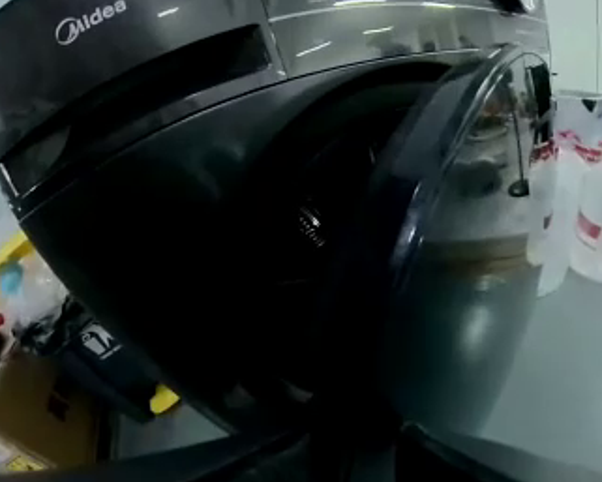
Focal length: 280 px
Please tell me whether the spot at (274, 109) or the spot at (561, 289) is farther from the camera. That's the spot at (561, 289).
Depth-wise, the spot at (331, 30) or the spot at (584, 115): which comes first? The spot at (331, 30), it seems.
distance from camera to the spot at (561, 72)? I'd say 1.692 meters.
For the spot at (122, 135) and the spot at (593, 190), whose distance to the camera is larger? The spot at (593, 190) is the more distant one.
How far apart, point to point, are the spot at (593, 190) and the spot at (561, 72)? Around 2.071 meters.
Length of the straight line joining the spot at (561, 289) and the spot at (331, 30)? Around 1.053 meters, point to point.
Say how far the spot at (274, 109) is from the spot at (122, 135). Around 0.099 meters.
